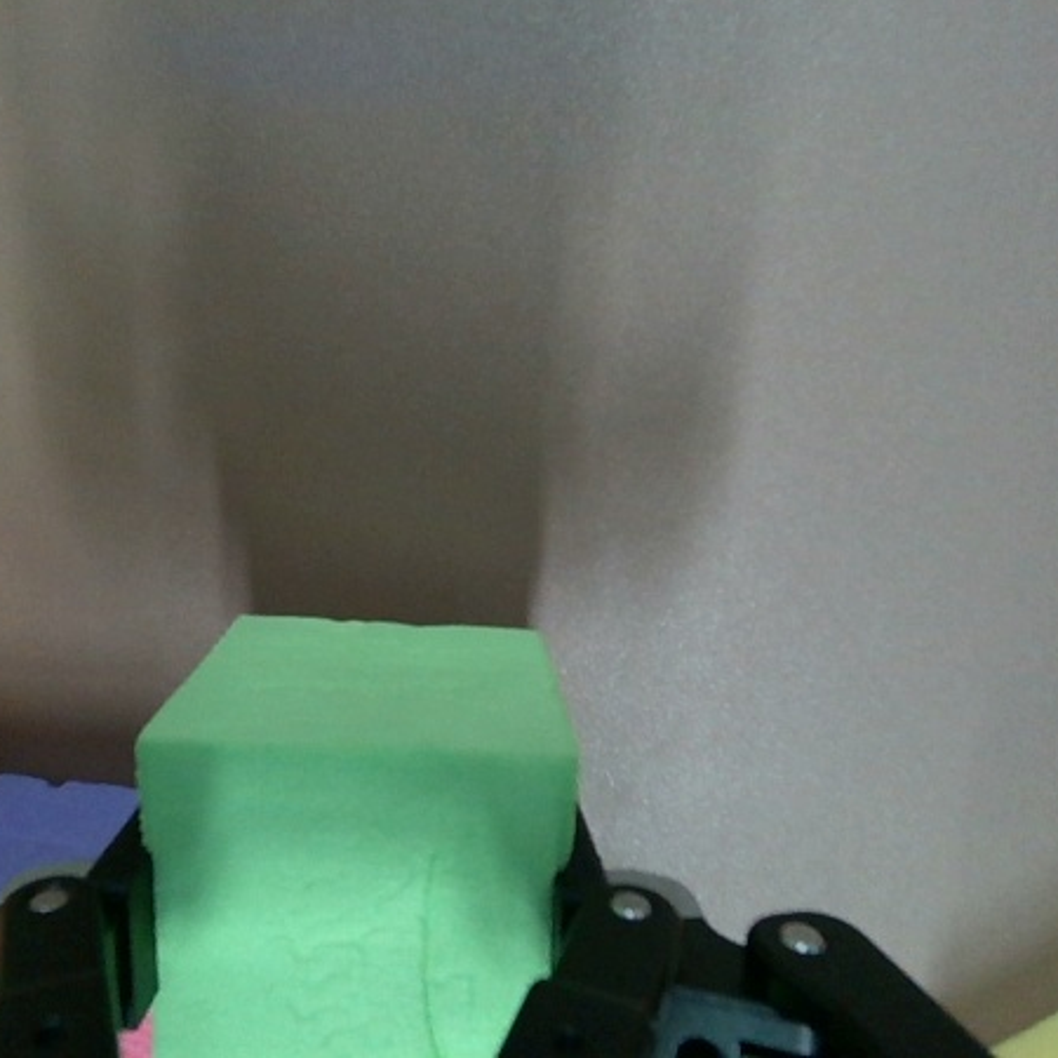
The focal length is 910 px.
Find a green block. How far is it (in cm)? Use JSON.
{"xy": [360, 786], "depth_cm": 11.9}
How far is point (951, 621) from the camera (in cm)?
18.4
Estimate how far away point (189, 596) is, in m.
0.206
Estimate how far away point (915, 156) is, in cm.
16.5
